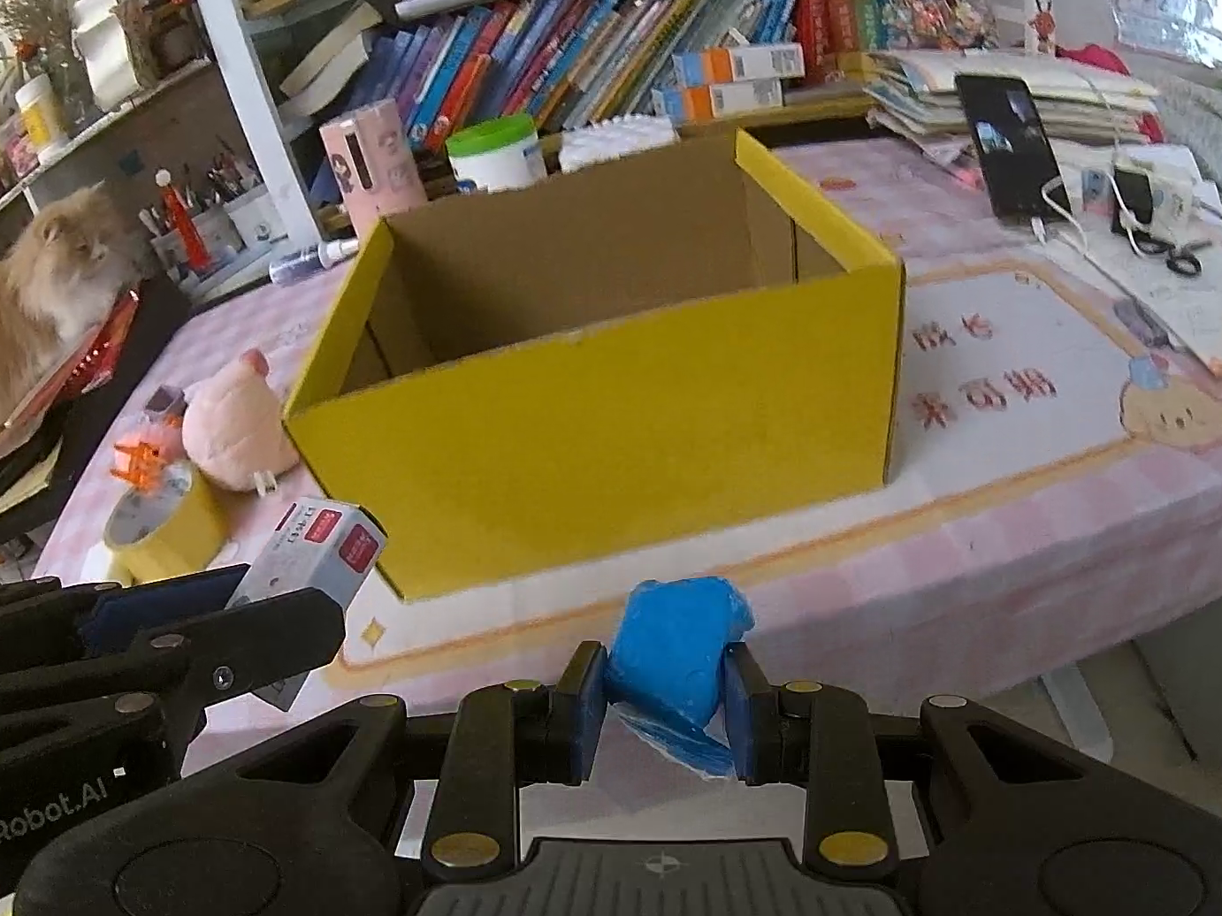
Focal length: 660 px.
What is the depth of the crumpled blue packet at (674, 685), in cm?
14.8
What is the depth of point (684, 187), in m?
0.39
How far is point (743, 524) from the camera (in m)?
0.30
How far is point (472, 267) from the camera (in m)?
0.40
